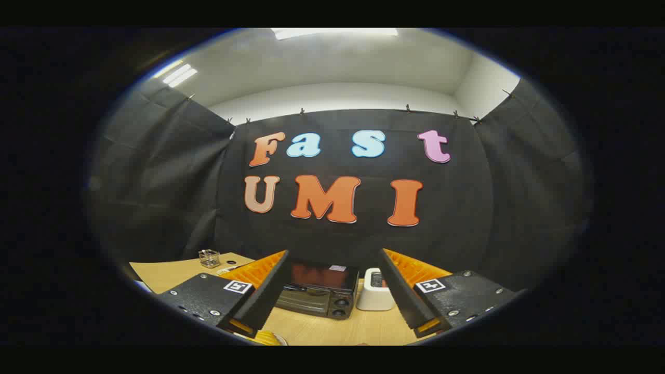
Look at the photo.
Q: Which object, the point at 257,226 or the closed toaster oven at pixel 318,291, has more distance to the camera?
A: Of the pair the point at 257,226 and the closed toaster oven at pixel 318,291, the one farther out is the point at 257,226.
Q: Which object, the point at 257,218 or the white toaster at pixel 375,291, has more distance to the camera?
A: Of the pair the point at 257,218 and the white toaster at pixel 375,291, the one farther out is the point at 257,218.
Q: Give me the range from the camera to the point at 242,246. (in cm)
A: The distance from the camera to the point at 242,246 is 101.5 cm.
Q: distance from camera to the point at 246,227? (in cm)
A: Along the camera's viewing axis, the point at 246,227 is 102.2 cm out.
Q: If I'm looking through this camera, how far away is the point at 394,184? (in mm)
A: In camera coordinates, the point at 394,184 has a depth of 845 mm.
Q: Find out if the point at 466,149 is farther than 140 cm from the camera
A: no
